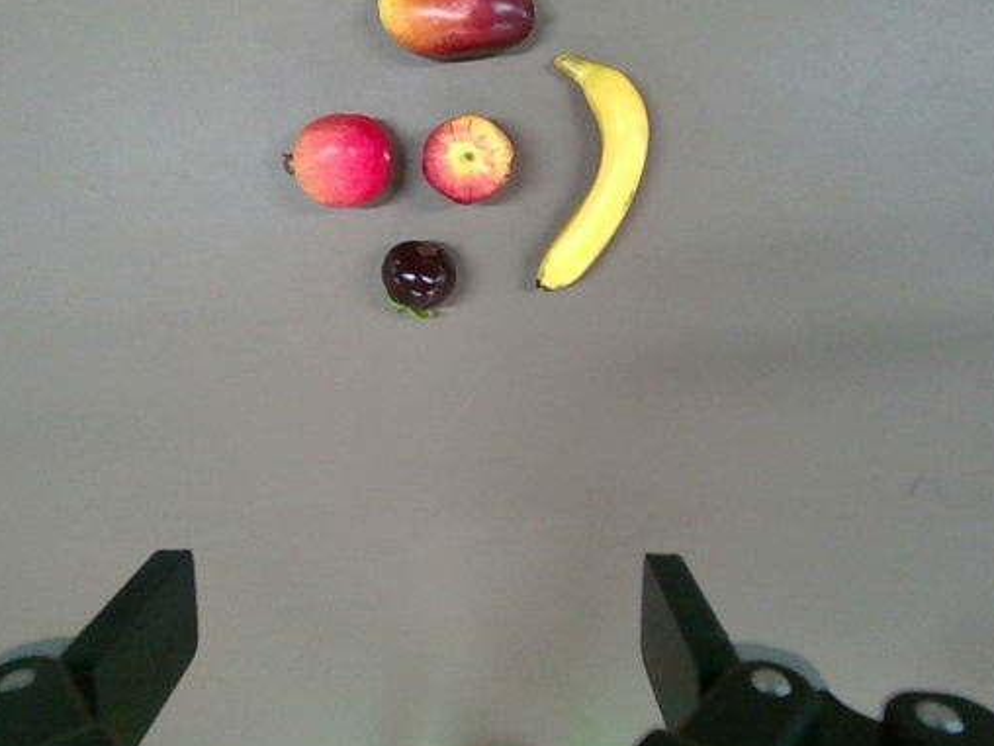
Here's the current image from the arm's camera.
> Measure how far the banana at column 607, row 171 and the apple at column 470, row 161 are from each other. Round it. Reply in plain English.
roughly 11 cm
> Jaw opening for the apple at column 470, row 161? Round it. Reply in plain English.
7 cm
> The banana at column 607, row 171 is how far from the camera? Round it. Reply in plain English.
It's roughly 60 cm from the lens.
